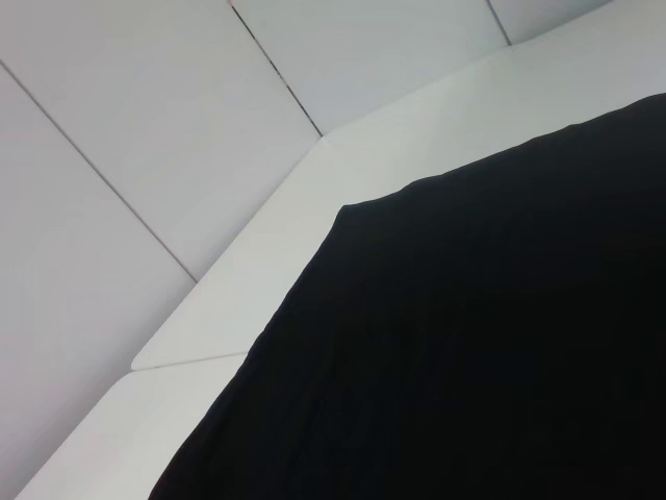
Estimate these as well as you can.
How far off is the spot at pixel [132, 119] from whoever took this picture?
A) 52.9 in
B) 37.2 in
B) 37.2 in
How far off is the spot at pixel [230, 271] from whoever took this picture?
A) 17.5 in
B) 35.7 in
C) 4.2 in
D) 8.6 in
B) 35.7 in
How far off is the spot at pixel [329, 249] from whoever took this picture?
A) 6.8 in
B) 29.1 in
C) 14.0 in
B) 29.1 in
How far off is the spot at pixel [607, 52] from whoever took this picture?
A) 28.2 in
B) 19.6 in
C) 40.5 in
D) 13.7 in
A) 28.2 in
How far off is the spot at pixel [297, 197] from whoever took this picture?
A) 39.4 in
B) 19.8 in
A) 39.4 in
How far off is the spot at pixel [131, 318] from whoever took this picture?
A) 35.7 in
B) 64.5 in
A) 35.7 in
